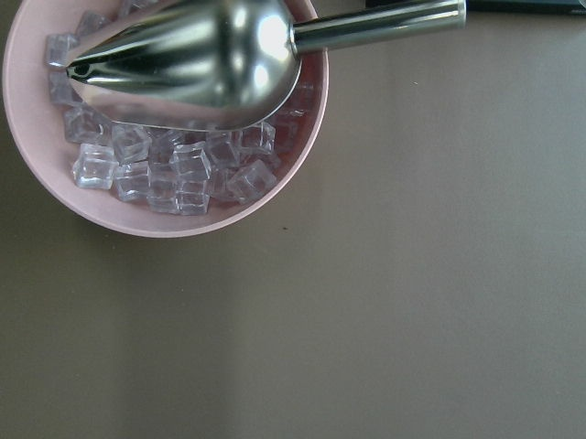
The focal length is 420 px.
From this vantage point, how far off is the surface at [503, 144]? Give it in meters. 0.358 m.
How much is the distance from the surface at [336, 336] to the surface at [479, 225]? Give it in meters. 0.152 m.
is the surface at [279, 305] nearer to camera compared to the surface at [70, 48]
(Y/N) N.
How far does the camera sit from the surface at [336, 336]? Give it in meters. 0.352 m.
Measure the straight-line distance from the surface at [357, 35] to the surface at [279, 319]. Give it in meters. 0.224 m.
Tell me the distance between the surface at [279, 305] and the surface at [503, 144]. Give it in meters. 0.232 m.
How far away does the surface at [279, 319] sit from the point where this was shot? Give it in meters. 0.352 m.
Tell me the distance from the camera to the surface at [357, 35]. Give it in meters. 0.238 m.
